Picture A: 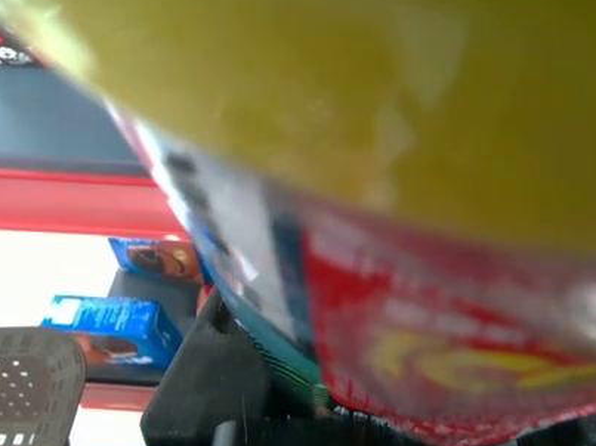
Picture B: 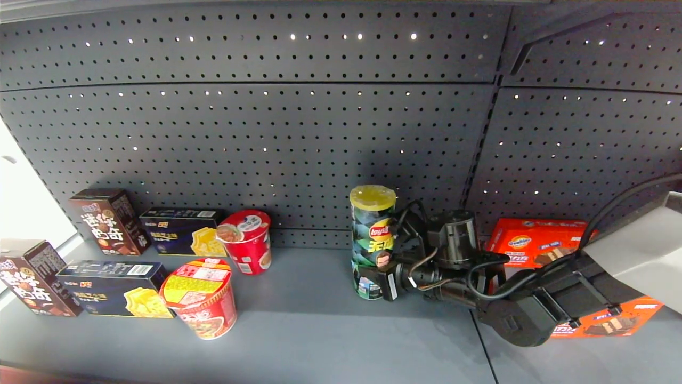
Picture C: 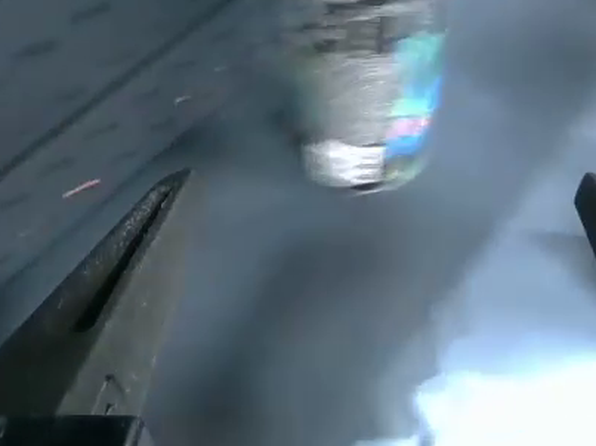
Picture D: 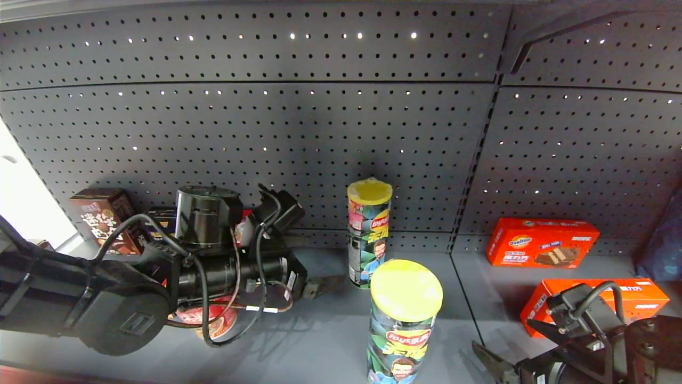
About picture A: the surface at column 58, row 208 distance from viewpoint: 293 millimetres.
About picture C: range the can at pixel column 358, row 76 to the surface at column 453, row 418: 147 millimetres.
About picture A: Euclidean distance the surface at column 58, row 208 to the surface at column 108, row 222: 29 millimetres.
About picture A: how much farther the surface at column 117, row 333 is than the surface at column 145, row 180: 255 millimetres.
